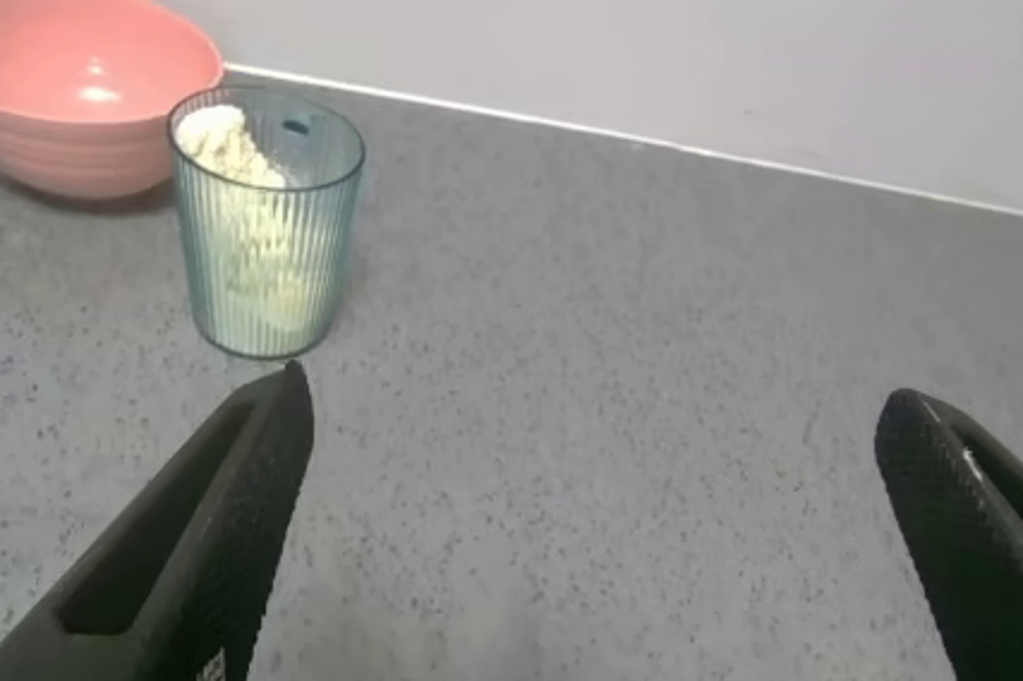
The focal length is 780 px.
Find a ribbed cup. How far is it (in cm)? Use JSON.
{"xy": [264, 231], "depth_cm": 33.4}
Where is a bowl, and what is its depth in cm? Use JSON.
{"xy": [58, 75], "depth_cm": 46.0}
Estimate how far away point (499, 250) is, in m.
0.516
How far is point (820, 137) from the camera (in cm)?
70.6
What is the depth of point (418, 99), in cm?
61.8
